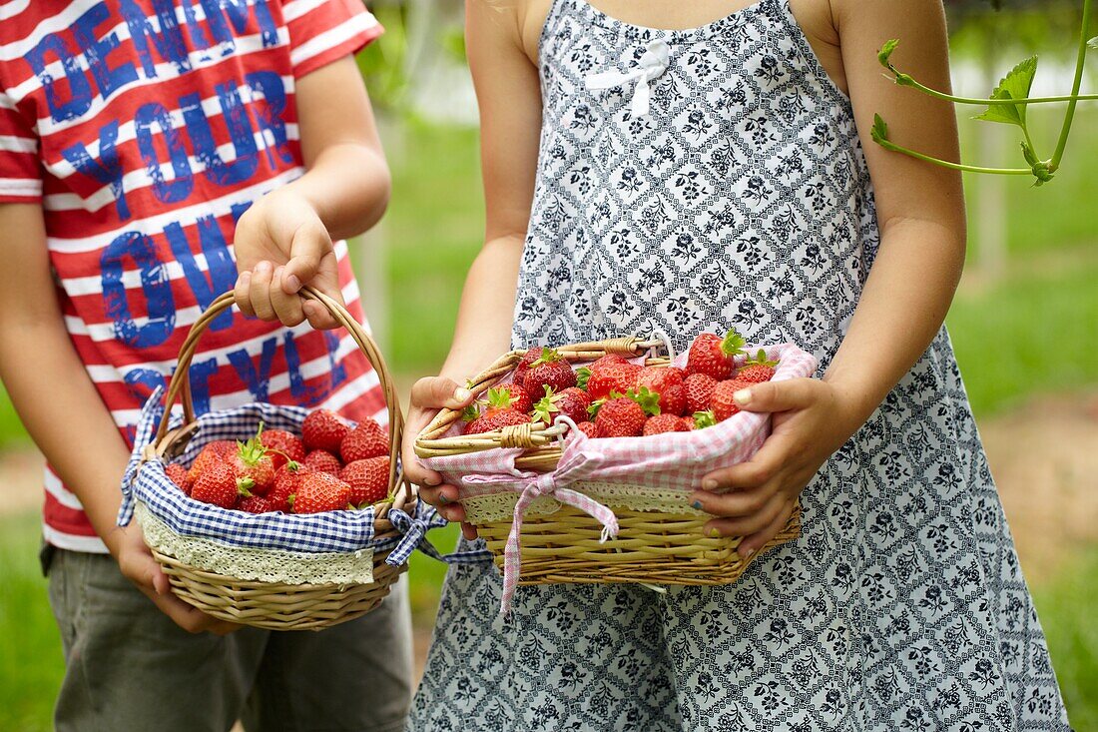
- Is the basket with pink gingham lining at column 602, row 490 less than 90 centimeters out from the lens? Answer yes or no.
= no
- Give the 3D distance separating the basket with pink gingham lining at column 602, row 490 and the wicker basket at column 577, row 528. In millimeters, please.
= 47
